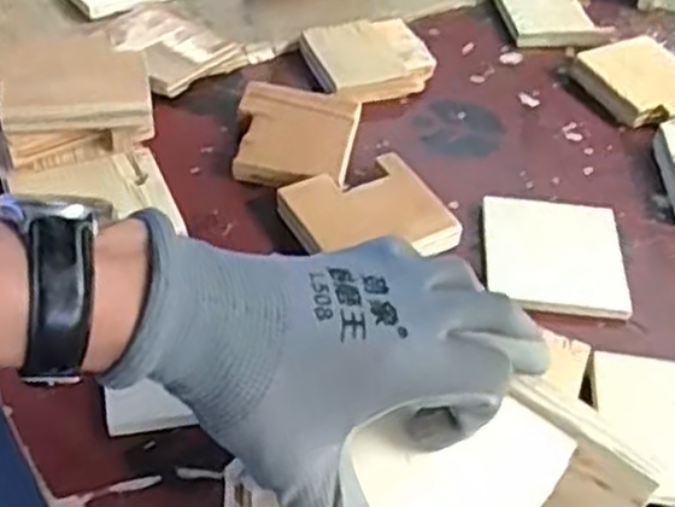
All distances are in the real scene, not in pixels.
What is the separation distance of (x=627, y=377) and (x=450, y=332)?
0.626ft

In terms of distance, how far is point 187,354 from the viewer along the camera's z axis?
0.309m

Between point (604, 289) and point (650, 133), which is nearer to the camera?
point (604, 289)

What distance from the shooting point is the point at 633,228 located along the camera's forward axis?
0.598m

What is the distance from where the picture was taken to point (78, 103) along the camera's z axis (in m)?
0.549

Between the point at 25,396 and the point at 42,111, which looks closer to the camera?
the point at 25,396

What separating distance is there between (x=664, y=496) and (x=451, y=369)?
7.20 inches

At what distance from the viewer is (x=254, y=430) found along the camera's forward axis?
323mm

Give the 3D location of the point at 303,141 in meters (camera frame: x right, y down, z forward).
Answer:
(-0.024, -0.078, 0.617)

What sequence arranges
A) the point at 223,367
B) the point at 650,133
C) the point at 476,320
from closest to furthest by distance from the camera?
1. the point at 223,367
2. the point at 476,320
3. the point at 650,133

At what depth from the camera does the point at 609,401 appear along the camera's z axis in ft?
1.572

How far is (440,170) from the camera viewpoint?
629 millimetres

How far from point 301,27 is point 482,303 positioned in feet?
1.370

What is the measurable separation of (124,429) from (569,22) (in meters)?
0.518

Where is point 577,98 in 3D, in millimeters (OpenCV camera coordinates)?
(193, -124, 705)

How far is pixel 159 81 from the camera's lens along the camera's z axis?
24.98 inches

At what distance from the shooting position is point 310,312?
33.1 centimetres

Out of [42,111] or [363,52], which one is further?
[363,52]

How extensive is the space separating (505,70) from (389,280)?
41.2 cm

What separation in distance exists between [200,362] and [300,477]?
0.059 metres

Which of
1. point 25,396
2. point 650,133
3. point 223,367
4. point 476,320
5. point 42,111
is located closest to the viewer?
point 223,367

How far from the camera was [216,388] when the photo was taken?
12.49 inches

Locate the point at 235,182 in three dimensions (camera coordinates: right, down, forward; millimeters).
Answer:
(-68, -47, 599)
